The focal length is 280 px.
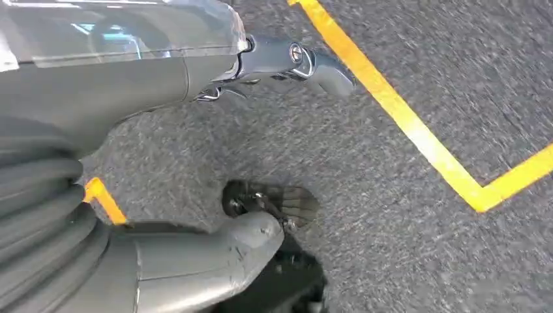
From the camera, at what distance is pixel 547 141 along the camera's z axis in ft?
0.676

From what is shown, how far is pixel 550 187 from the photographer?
0.207 metres

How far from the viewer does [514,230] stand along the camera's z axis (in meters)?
0.214

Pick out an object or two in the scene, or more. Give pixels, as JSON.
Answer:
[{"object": "grey carpet", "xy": [404, 248]}]
